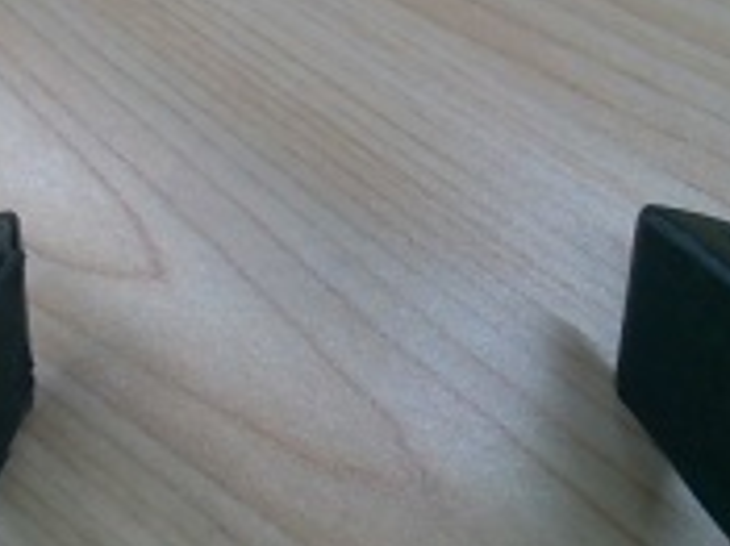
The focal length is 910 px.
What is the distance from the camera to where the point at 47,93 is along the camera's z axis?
0.397 ft

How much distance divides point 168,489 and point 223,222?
1.34 inches

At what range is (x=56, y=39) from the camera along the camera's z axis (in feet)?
0.411

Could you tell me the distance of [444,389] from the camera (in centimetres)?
10.9

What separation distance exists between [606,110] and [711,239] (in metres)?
0.048

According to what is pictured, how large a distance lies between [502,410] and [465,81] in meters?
0.047

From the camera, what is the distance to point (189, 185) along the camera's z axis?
0.117 meters

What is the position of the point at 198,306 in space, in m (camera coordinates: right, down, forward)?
(-0.021, 0.004, 0.110)

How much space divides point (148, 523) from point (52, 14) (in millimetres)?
75

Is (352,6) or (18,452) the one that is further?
(352,6)

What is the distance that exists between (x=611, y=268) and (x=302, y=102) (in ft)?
0.150

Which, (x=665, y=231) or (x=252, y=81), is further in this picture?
(x=252, y=81)

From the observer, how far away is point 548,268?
0.385 feet

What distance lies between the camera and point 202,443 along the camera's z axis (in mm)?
103

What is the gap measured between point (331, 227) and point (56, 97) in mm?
43

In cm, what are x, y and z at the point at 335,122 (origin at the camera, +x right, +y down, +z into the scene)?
(-0.4, -2.1, 12.3)

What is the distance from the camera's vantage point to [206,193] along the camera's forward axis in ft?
0.383

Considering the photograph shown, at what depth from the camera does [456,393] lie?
0.109 metres

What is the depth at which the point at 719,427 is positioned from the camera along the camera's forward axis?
0.268 ft

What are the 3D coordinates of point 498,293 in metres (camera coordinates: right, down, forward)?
(0.016, 0.002, 0.115)

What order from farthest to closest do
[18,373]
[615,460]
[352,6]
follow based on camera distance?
[352,6] > [615,460] > [18,373]

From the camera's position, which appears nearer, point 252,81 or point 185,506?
point 185,506

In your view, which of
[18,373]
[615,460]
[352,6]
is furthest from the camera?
[352,6]
